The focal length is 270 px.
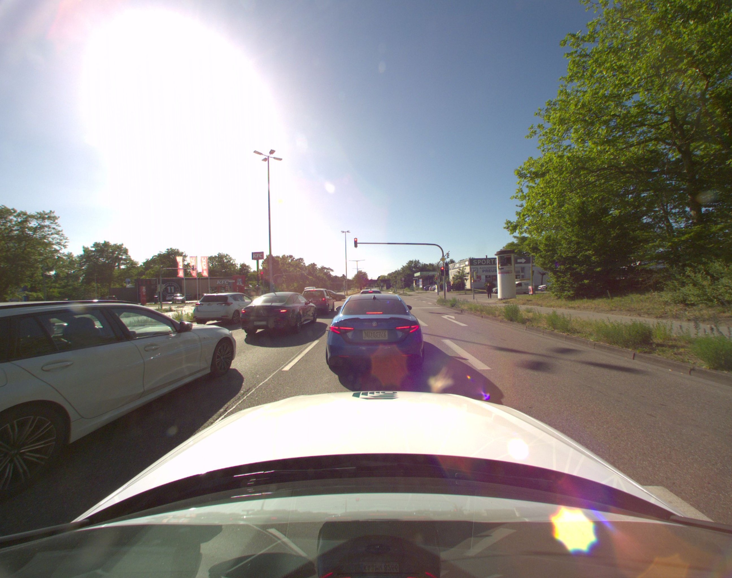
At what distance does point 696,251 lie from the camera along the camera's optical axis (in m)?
9.68

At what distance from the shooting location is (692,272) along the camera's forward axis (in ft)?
32.6

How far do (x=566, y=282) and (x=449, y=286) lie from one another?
40.6 meters

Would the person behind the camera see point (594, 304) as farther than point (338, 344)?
Yes

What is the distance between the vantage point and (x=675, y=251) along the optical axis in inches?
412

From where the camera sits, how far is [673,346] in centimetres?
566

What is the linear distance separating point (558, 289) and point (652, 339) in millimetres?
10624

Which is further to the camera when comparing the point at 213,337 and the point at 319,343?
the point at 319,343

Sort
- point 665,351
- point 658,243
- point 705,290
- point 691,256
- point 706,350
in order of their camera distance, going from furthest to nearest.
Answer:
point 658,243 → point 691,256 → point 705,290 → point 665,351 → point 706,350

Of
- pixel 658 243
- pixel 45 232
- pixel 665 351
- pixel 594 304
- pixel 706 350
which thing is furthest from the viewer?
pixel 45 232

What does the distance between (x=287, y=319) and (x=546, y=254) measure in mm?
14724

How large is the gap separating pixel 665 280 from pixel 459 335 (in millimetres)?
8640

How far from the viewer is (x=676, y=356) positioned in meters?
5.17

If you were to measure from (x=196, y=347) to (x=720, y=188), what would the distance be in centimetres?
1745

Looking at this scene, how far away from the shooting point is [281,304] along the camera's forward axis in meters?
8.85

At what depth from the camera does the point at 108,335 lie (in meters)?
3.03

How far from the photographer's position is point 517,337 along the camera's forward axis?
8.28m

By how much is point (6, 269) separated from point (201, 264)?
36.6m

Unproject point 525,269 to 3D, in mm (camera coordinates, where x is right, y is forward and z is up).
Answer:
(31016, 54907, 3617)

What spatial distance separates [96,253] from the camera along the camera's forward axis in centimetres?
7533

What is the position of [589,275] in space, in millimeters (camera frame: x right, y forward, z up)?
(11294, 14181, 634)

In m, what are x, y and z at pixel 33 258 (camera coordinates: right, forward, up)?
(-25.07, 20.35, 2.08)

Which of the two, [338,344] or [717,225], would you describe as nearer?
[338,344]
